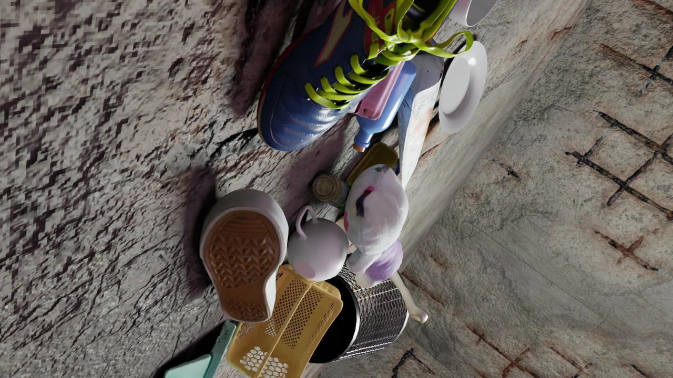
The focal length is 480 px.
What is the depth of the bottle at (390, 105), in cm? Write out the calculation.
Edges: (416, 72), (353, 141)
Real size across the view ≈ 11.8 cm
Apparent size = √((416 − 353)² + (141 − 72)²) = 93 px
Depth = focal length × real size / apparent size = 480 × 11.8 / 93 = 60.9 cm
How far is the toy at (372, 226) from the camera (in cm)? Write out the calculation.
Edges: (382, 164), (366, 288)
Real size across the view ≈ 18.7 cm
Apparent size = √((382 − 366)² + (288 − 164)²) = 125 px
Depth = focal length × real size / apparent size = 480 × 18.7 / 125 = 71.8 cm
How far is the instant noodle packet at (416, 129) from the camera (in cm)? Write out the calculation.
Edges: (435, 55), (403, 188)
Real size across the view ≈ 20.8 cm
Apparent size = √((435 − 403)² + (188 − 55)²) = 137 px
Depth = focal length × real size / apparent size = 480 × 20.8 / 137 = 72.9 cm
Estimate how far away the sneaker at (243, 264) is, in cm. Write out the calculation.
Edges: (255, 189), (227, 317)
Real size across the view ≈ 14.7 cm
Apparent size = √((255 − 227)² + (317 − 189)²) = 131 px
Depth = focal length × real size / apparent size = 480 × 14.7 / 131 = 53.9 cm
